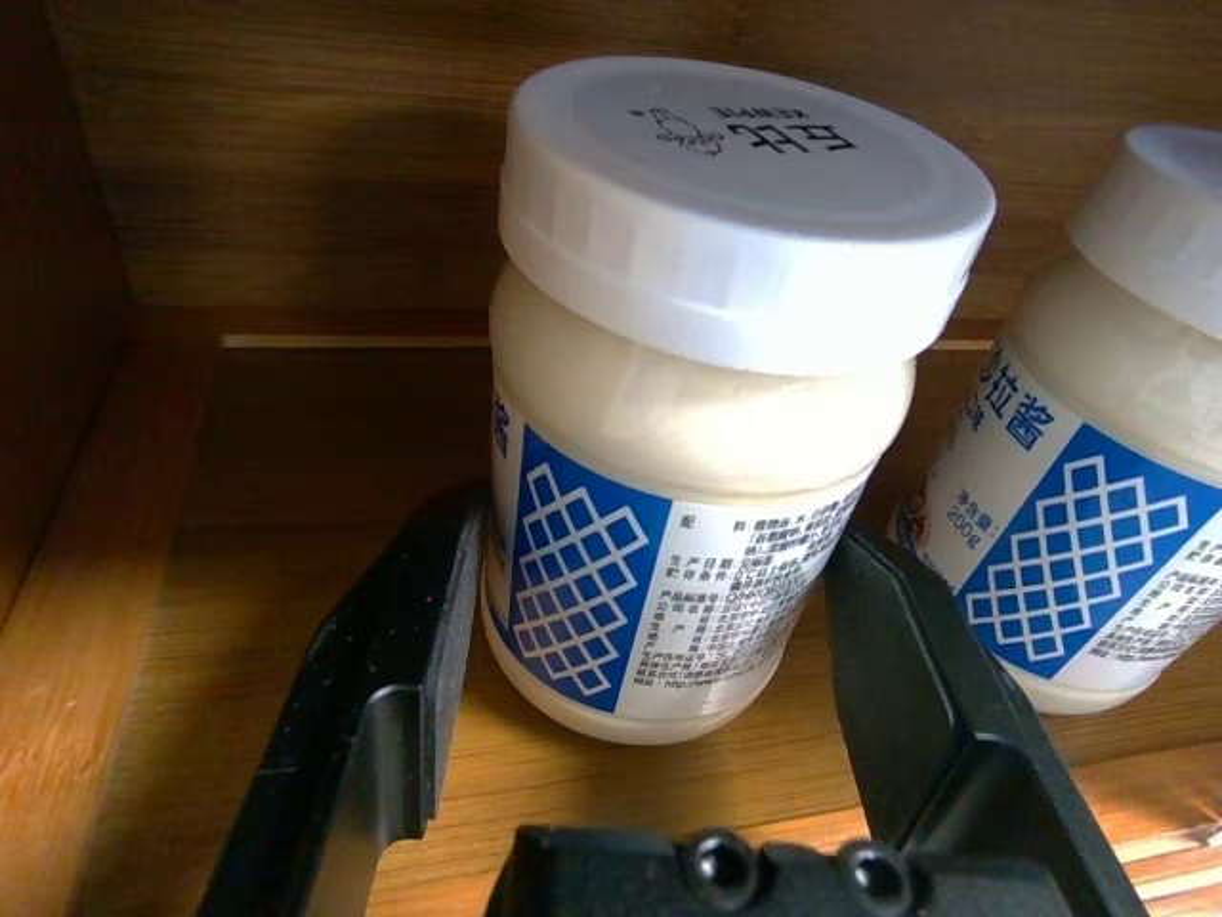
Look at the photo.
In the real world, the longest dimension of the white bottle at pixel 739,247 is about 9 cm.
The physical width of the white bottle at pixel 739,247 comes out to 5 cm.
